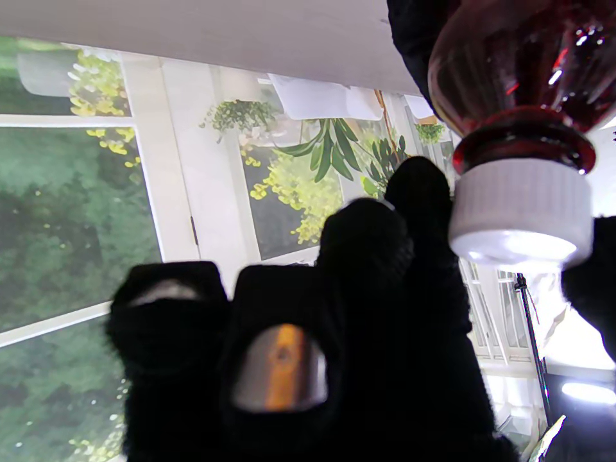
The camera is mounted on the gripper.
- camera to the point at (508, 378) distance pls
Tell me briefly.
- 1090 mm from the camera.
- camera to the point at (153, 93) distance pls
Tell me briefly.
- 450 mm from the camera.
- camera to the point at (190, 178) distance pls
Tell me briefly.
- 475 mm from the camera.
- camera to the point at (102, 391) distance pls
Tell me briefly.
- 398 mm from the camera.
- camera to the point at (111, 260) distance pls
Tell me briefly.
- 412 mm from the camera.
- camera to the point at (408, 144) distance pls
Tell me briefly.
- 897 mm from the camera.
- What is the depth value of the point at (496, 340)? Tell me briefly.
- Its depth is about 1089 mm.
